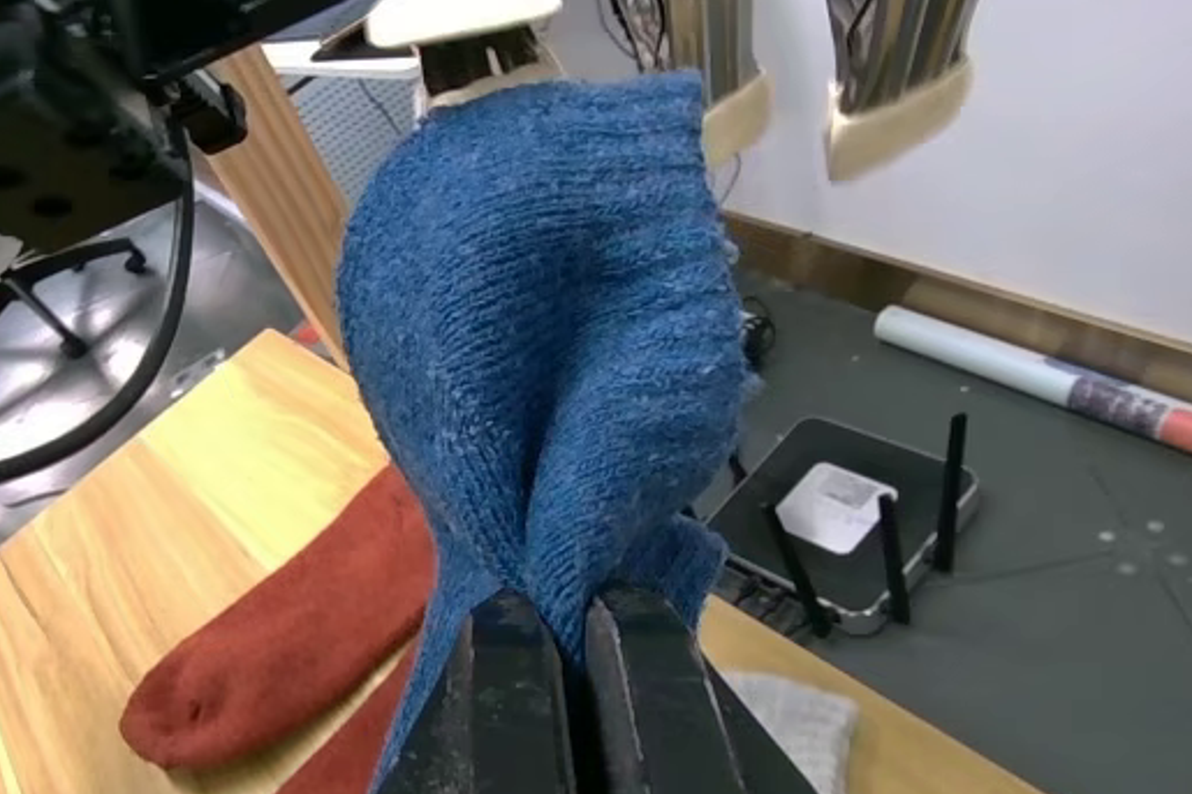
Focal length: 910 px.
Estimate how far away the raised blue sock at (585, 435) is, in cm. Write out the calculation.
True size ≈ 4.2 cm
Edges: (387, 448), (736, 426)
Size in the image = sqrt((736 - 387)^2 + (448 - 426)^2) = 350 px
Distance = focal length * true size / size in the image = 910 * 4.2 / 350 = 10.9 cm
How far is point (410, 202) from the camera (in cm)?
10.9
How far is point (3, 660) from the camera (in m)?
0.44
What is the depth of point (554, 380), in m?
0.10
